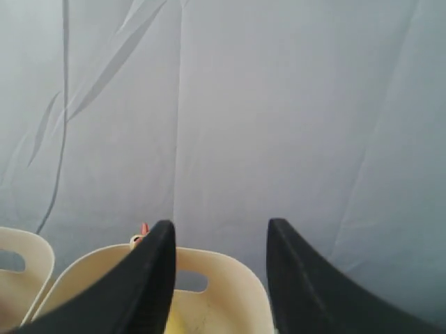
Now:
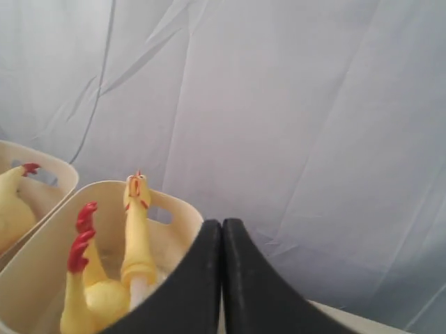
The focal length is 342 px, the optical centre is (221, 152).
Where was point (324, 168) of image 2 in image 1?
[391, 158]
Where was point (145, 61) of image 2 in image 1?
[122, 59]
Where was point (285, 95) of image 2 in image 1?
[328, 69]
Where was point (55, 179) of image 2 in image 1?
[22, 260]
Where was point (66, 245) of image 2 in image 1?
out of view
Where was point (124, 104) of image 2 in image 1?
[103, 125]
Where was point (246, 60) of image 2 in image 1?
[267, 30]
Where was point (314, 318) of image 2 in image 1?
on the gripper
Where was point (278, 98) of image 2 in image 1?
[318, 75]
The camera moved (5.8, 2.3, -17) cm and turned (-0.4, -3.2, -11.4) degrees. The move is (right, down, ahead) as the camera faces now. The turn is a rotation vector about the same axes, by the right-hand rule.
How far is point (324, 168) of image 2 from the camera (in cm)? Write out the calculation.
Match in image 1: (391, 158)
Lens distortion: small
With the camera's turn undone = (391, 158) rotated by (0.4, 3.2, 11.4) degrees = (411, 192)
Disparity in x = 411 − 324 = 87 px
Pixels from centre = 411 − 221 = 190 px
Depth = (focal length × move right − pixels from centre × move ahead) / disparity = (342 × 5.8 − 190 × (-17)) / 87 = (1983.6 − (-3230)) / 87 = 5213.6 / 87 = 59.9 cm
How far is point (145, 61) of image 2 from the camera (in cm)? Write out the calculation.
Match in image 1: (122, 59)
Lens distortion: small
With the camera's turn undone = (122, 59) rotated by (0.4, 3.2, 11.4) degrees = (162, 42)
Disparity in y = 42 − 61 = -19 px
Pixels from centre = 42 − 152 = -110 px
Depth = (focal length × move down − pixels from centre × move ahead) / disparity = (342 × 2.3 − (-110) × (-17)) / (-19) = (786.6 − 1870) / (-19) = -1083.4 / (-19) = 57.0 cm
